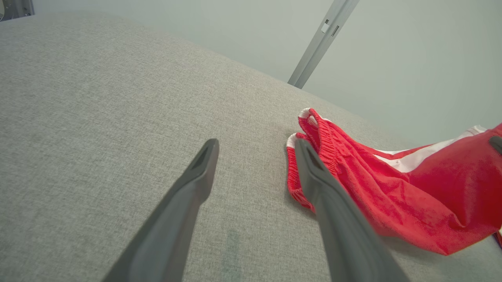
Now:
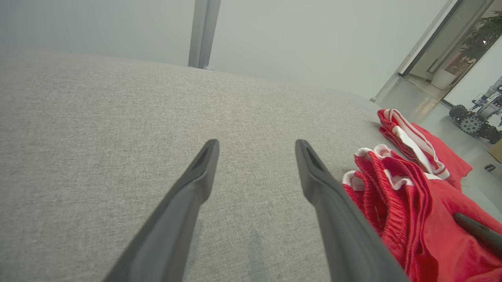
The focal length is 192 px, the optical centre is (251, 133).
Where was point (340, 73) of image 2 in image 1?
[423, 130]
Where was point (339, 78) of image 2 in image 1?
[421, 134]
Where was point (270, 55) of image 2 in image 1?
[358, 95]
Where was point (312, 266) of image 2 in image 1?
[398, 255]
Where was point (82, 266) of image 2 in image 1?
[272, 187]
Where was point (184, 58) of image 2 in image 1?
[284, 79]
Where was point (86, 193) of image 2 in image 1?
[269, 150]
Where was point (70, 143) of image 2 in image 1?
[255, 118]
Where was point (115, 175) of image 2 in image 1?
[281, 146]
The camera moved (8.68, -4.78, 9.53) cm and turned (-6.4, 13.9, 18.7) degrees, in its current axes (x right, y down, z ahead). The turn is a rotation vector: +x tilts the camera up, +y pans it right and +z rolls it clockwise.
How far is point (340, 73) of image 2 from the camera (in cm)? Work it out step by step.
Match in image 1: (423, 130)
Lens distortion: small
Corrected for the turn = (423, 130) rotated by (6.4, -13.9, -18.7) degrees = (345, 70)
Shift in x = 345 − 340 = 5 px, too small to triangulate
Estimated depth ≈ 89.2 cm
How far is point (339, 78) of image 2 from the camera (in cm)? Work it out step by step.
Match in image 1: (421, 134)
Lens distortion: small
Corrected for the turn = (421, 134) rotated by (6.4, -13.9, -18.7) degrees = (344, 74)
Shift in x = 344 − 339 = 5 px, too small to triangulate
Estimated depth ≈ 91.2 cm
